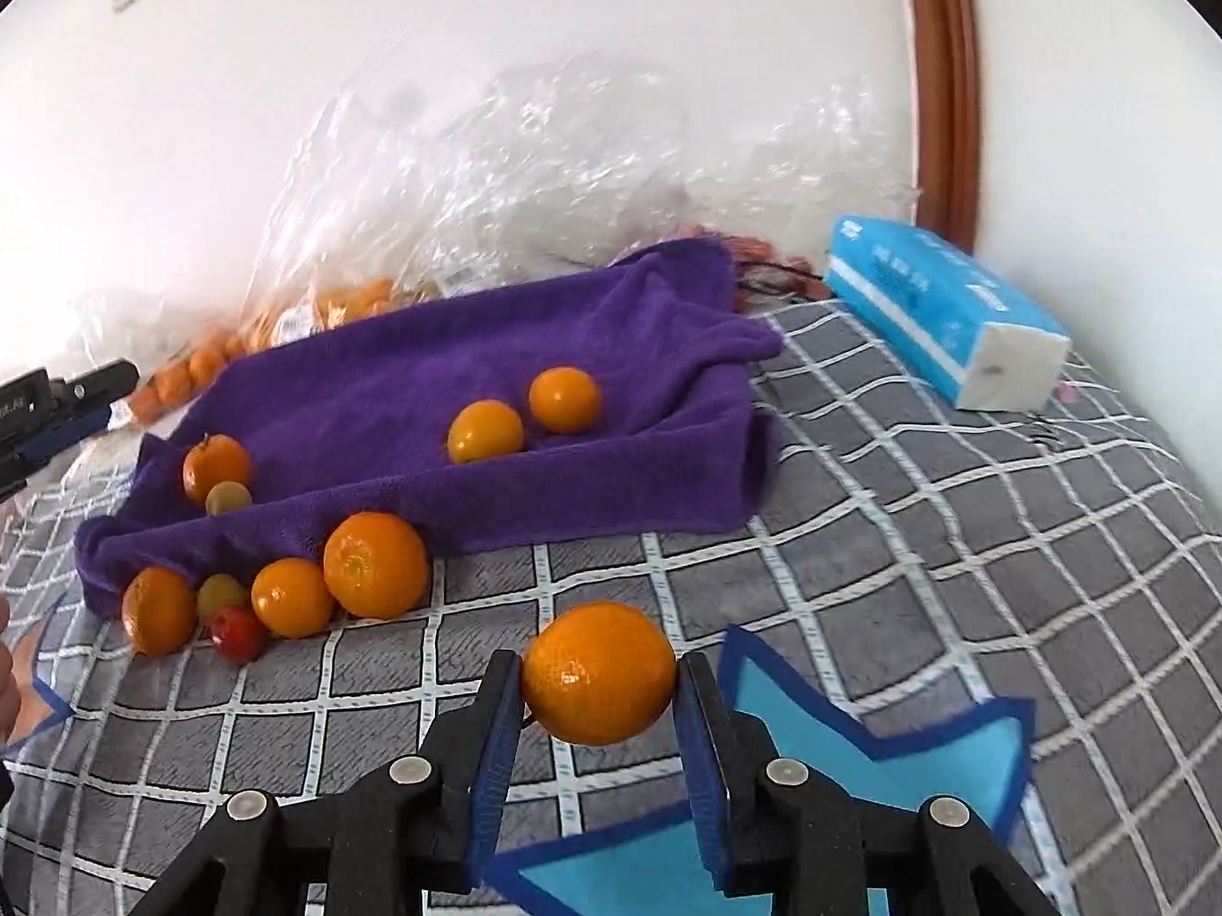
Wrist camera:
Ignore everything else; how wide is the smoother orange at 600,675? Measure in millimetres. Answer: ~32 millimeters.
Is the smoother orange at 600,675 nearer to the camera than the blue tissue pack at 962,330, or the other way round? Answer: The smoother orange.
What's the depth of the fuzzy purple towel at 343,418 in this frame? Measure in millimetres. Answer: ~306 millimeters.
